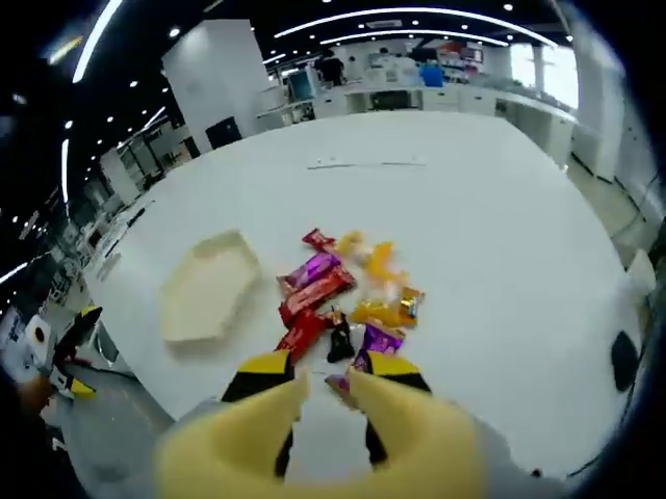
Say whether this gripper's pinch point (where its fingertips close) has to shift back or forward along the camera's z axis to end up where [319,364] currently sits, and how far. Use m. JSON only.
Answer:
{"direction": "forward", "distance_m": 0.072}

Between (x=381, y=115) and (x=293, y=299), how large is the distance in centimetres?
86.6

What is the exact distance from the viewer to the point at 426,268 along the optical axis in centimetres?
24.3

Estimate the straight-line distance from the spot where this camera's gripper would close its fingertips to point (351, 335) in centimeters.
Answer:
8.7

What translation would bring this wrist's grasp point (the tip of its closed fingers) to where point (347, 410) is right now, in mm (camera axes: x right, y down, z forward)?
(6, 86, 34)

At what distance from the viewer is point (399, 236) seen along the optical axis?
11.39 inches

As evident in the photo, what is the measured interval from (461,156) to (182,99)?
11.672 feet

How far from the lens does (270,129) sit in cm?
272.0

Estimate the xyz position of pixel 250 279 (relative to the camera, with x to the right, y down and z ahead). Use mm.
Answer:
(-97, 31, 262)

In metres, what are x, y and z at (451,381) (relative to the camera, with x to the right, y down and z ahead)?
(0.113, 0.116, 0.152)

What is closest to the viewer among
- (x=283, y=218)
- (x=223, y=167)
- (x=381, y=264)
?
(x=381, y=264)

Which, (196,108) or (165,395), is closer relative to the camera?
(165,395)

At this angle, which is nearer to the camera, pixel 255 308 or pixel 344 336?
pixel 344 336

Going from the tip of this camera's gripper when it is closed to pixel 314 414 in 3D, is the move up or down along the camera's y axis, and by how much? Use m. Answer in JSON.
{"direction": "down", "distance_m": 0.095}

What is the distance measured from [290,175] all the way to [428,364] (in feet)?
1.644

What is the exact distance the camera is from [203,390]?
19.7 centimetres

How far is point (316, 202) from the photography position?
400 mm

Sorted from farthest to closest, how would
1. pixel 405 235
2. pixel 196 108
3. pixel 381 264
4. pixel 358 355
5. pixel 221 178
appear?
1. pixel 196 108
2. pixel 221 178
3. pixel 405 235
4. pixel 381 264
5. pixel 358 355

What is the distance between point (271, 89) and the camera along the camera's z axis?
6.492 feet

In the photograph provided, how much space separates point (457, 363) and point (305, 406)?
150 mm

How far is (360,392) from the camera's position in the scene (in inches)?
3.31

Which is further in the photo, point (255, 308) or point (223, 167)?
point (223, 167)

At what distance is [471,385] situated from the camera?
14.1 cm

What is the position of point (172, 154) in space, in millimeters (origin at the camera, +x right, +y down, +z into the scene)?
(-4317, -2777, 4457)

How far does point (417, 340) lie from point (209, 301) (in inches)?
11.12

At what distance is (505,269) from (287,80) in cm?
265.5

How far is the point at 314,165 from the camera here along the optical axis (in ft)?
1.722
